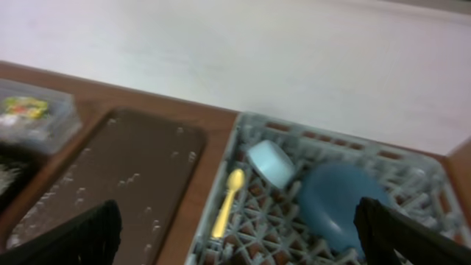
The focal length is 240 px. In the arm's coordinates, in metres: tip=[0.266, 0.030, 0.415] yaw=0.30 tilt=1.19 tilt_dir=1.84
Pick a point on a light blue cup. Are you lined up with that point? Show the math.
Light blue cup: at (268, 159)
Going straight down, the gripper lands: below the image
Error right in the image ≈ 0.095 m
Error up in the image ≈ 0.262 m
Image right, in the arm's axes = (cos(yaw), sin(yaw)) = (cos(0.30), sin(0.30)) = (0.955, 0.296)
Image up, in the arm's axes = (-sin(yaw), cos(yaw)) = (-0.296, 0.955)
Move = error right × image right + error up × image up = 0.095 × (0.955, 0.296) + 0.262 × (-0.296, 0.955) = (0.013, 0.278) m
New position = tip + move = (0.266, 0.030) + (0.013, 0.278) = (0.279, 0.308) m
Length of the move = √(0.013² + 0.278²) = 0.278 m
Lined up (within 0.02 m)? 0.278 ≥ 0.02, so no
